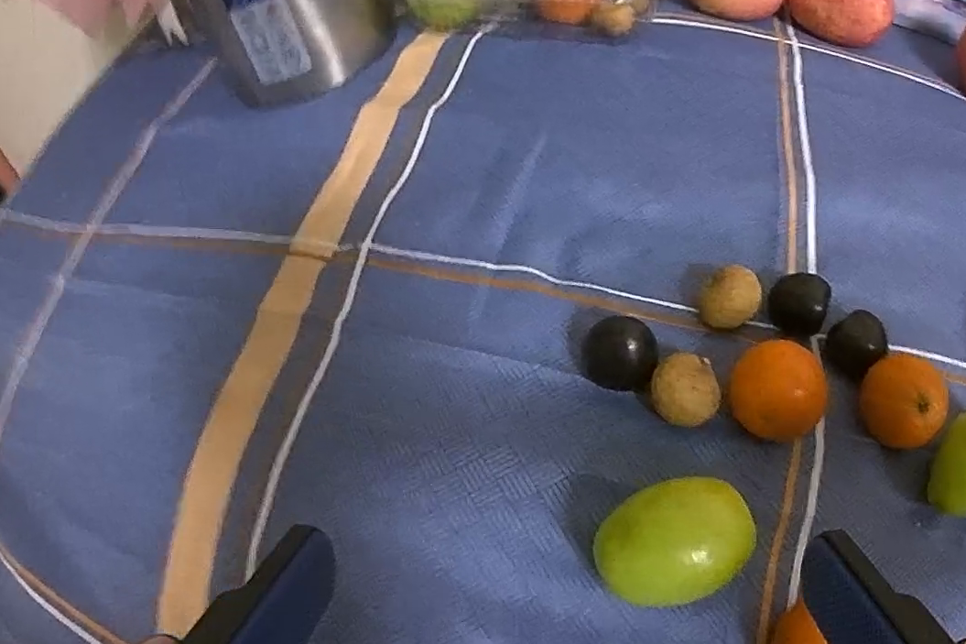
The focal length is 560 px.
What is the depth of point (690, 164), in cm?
25.7
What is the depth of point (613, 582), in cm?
16.2
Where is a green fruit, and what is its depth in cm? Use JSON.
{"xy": [678, 537], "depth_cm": 15.5}
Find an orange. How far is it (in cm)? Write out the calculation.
Location: (779, 384)
Edge pixels: (777, 339), (777, 441)
Size in pixels = 441 - 339 = 102 px
Physical size ≈ 3.5 cm
Depth = focal length · physical size / size in pixels = 560 · 3.5 / 102 = 19.2 cm
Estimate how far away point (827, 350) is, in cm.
20.8
